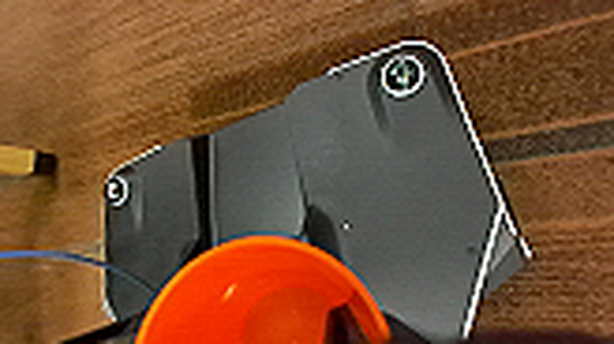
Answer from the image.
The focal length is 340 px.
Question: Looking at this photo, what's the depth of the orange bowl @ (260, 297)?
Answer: About 15.3 cm

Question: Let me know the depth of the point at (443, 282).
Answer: About 37.6 cm

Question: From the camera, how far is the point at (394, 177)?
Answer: About 42.2 cm

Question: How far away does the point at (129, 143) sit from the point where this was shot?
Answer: About 101.8 cm

